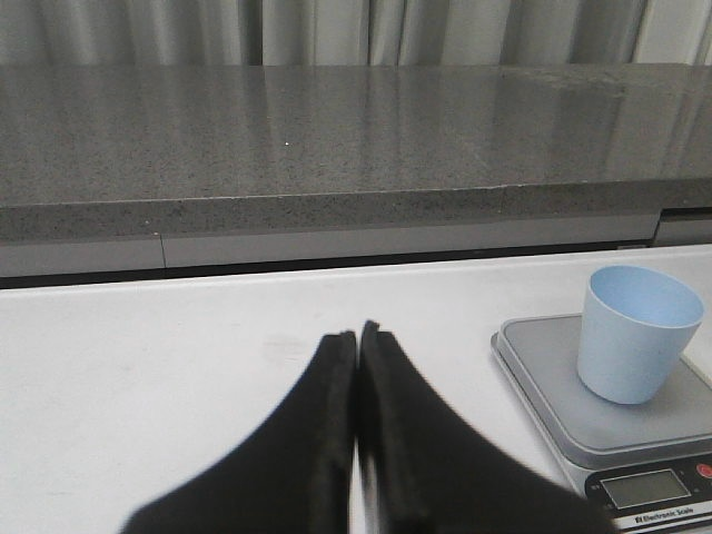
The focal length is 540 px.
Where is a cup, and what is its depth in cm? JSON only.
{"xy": [646, 295], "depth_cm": 41.1}
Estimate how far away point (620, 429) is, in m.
0.384
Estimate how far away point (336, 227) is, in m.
0.597
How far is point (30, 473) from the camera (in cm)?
38.4
